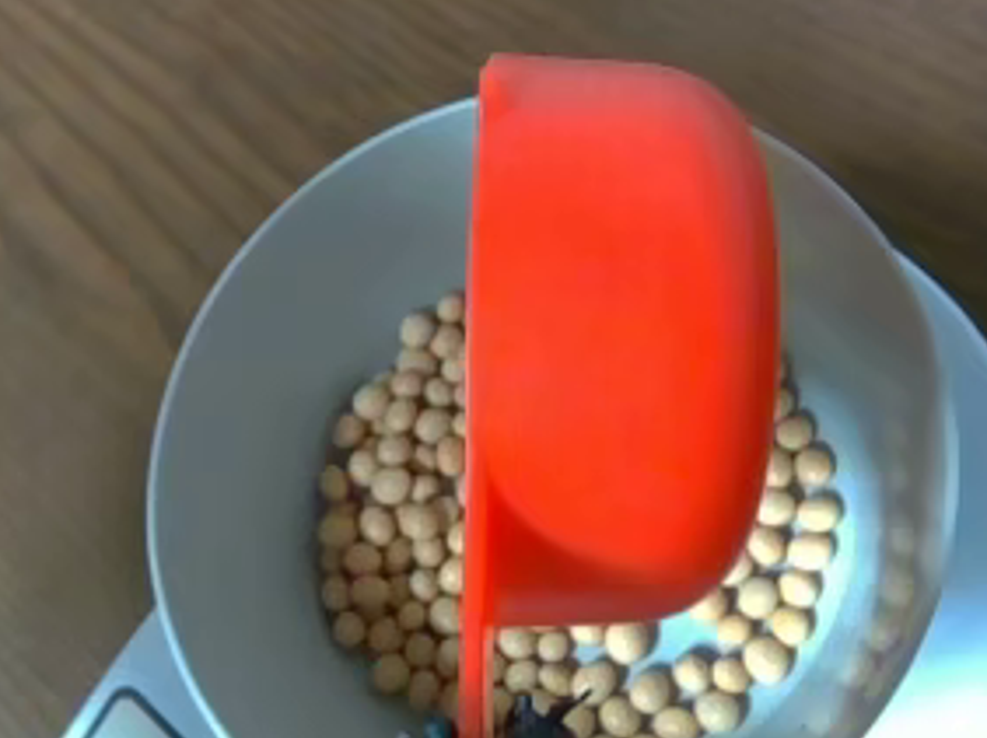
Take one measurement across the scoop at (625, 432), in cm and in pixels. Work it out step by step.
True span: about 2.6 cm
Edges: (467, 429), (768, 436)
Span in pixels = sqrt((768 - 467)^2 + (436 - 429)^2) = 301 px
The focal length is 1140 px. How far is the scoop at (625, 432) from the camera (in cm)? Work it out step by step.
Distance from the camera = focal length * true span / span in pixels = 1140 * 2.6 / 301 = 9.8 cm
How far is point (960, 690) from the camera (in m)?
0.178
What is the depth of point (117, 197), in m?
0.308
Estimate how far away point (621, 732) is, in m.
0.183
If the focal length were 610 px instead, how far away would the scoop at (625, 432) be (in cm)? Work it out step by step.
Distance from the camera = focal length * true span / span in pixels = 610 * 2.6 / 301 = 5.3 cm
